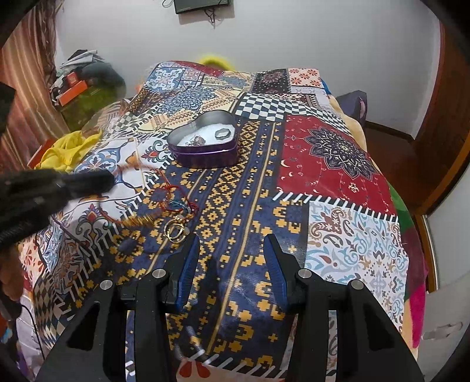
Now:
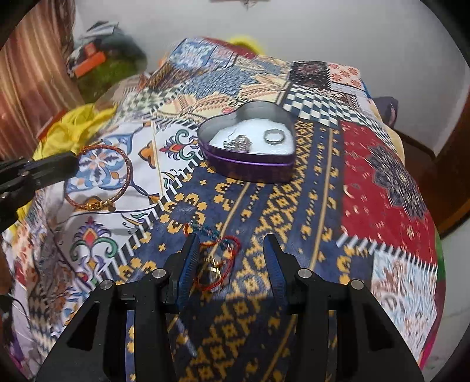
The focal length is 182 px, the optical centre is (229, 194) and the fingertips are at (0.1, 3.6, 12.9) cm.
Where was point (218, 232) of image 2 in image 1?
[183, 202]
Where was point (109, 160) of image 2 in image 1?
[103, 167]
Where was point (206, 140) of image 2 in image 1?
[174, 143]
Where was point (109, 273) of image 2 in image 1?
[105, 241]
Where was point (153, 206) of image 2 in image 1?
[138, 194]
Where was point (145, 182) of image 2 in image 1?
[131, 180]
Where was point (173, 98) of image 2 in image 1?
[150, 118]
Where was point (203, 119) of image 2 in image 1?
[172, 130]
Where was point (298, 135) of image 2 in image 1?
[246, 131]
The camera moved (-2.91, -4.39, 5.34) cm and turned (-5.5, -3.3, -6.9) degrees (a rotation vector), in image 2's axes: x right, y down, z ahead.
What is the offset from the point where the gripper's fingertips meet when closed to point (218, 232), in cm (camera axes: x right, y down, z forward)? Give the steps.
Match in image 1: (183, 202)
Lens distortion: small
Without the rotation = (183, 202) rotated by (5.5, 3.3, 6.9) degrees = (194, 180)
Disparity in y = 180 - 232 = -52 px
Pixels from centre = 180 - 194 = -14 px
Depth = (focal length * move down - pixels from centre * move ahead) / disparity = (182 * (-4.39) - (-14) * 5.34) / (-52) = (-798.98 - (-74.76)) / (-52) = -724.22 / (-52) = 13.9 cm
Right of the camera = (x - centre x) * depth / focal length = (218 - 229) * 13.9 / 182 = -0.8 cm
Down from the camera = (y - centre y) * depth / focal length = (232 - 194) * 13.9 / 182 = 2.9 cm
From the fingertips = (right, down, depth) - fingertips = (-0.8, 2.9, 13.9) - (0.1, 3.6, 12.9) = (-0.9, -0.7, 1.0) cm
Between the fingers? maybe
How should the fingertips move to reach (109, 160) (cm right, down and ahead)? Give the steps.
Match in image 1: (103, 167)
Lens distortion: too large to triangulate
Estimated depth ≈ 17.1 cm
Right of the camera ≈ -13.6 cm
Down from the camera ≈ -3.8 cm
From the fingertips = (right, down, depth) - fingertips = (-13.6, -3.8, 17.1) - (0.1, 3.6, 12.9) = (-13.7, -7.4, 4.2) cm
Between the fingers? no
